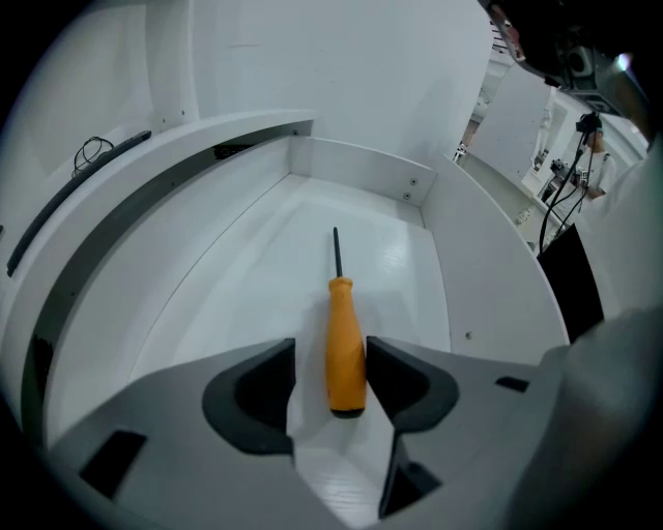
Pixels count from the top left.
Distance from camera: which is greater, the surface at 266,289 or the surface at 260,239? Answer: surface at 260,239
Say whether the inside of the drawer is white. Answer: Yes, the inside of the drawer is white.
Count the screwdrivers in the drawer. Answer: One screwdriver.
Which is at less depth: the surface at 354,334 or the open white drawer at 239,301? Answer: surface at 354,334
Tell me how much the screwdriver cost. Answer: I can't tell the screwdriver's price from the photo.
